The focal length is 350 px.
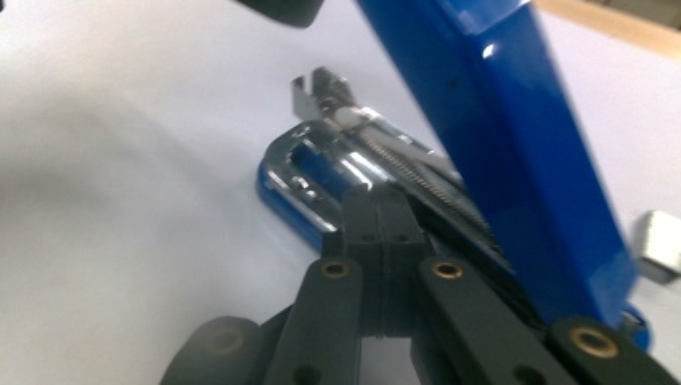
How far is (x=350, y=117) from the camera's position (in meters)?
0.114

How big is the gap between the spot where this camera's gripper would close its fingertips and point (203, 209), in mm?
63

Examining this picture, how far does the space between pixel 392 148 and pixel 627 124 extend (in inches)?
5.42

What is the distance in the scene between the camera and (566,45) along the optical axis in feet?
0.692

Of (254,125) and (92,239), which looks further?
(254,125)

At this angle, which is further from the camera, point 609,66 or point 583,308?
point 609,66

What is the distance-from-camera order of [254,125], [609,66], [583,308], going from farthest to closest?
[609,66] > [254,125] > [583,308]

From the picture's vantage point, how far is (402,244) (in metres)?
0.072

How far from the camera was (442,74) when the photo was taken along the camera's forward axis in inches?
2.68

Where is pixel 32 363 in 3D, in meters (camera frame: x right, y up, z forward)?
(-0.087, -0.049, 0.099)

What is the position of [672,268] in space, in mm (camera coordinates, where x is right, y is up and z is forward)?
(110, -25, 115)

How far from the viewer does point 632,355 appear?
48 mm

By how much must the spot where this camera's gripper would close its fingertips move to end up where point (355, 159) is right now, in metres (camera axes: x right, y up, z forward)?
(-0.004, 0.017, 0.000)

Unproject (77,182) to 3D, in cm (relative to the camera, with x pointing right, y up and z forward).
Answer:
(-10.5, 0.4, 13.8)

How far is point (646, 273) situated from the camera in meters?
0.120

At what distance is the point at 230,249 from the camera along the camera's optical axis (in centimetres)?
12.2

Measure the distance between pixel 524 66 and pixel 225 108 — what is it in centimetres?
13.7

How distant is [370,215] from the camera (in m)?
0.083

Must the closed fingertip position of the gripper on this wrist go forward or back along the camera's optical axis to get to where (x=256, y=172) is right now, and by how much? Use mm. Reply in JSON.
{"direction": "forward", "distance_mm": 31}

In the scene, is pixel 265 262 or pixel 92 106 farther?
pixel 92 106

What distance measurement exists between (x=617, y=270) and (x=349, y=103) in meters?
0.084

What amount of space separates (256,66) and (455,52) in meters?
0.148

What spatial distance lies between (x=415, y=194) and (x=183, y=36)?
0.183m

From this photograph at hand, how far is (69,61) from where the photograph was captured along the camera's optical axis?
18.7cm

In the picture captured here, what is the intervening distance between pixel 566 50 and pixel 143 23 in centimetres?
25.7

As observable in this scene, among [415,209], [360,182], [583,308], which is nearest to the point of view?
[583,308]

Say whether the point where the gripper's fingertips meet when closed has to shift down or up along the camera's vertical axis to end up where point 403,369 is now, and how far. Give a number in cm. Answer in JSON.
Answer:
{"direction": "down", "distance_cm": 4.5}
